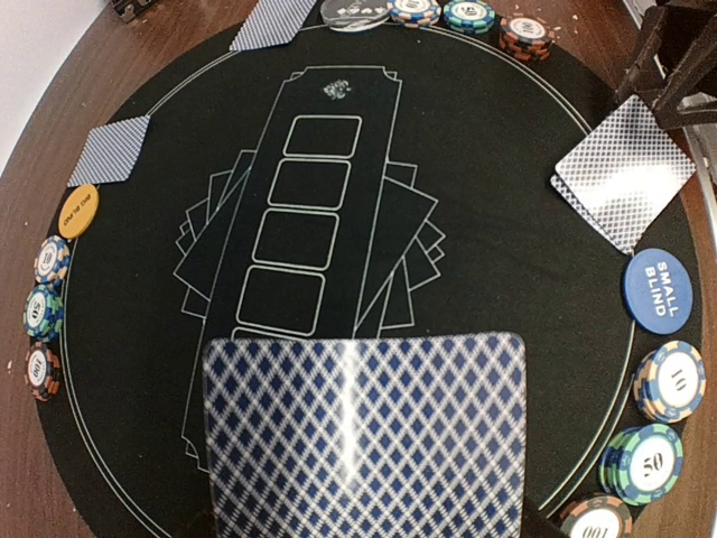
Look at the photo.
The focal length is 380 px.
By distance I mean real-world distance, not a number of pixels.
The segment joining the spot at (148,435) and the spot at (690,176) has a length of 0.381 metres.
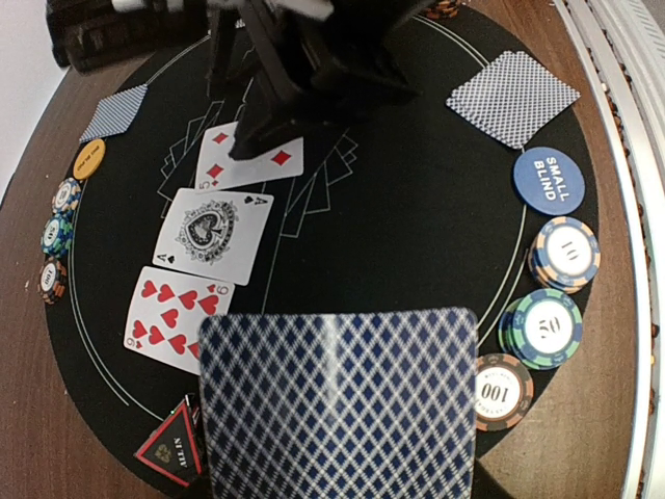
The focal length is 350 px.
The segment joining the spot at (509,102) and the spot at (131,195) has a length of 0.305 metres.
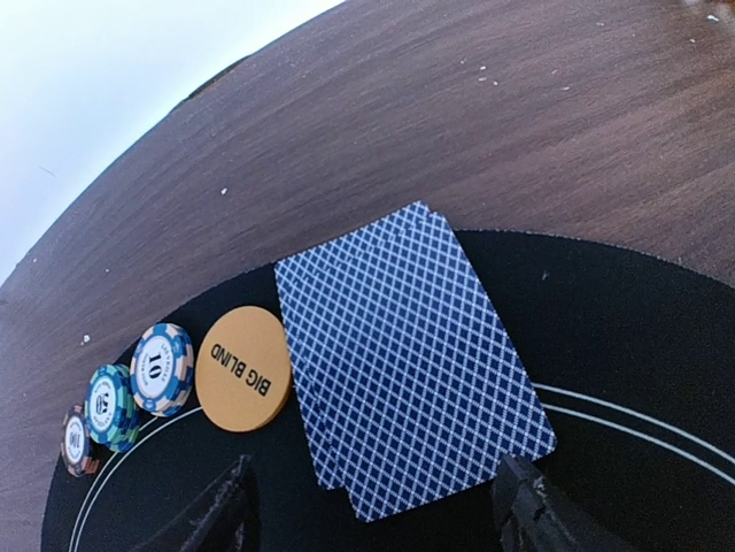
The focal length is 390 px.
The segment joining the spot at (178,135) and the spot at (631,343) has a length of 0.292 metres.
